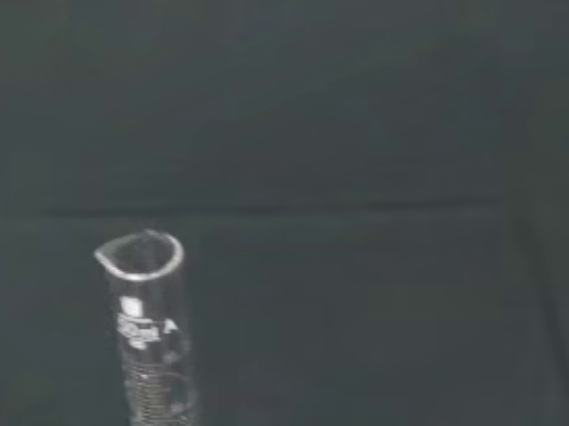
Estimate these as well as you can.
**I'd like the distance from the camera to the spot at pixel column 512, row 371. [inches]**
26.4in

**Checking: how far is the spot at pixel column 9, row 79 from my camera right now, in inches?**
36.1in

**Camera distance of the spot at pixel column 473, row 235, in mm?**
761mm

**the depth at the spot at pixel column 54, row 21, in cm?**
97.9cm

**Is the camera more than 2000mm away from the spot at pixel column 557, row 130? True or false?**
false

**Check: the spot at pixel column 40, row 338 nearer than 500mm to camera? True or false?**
false

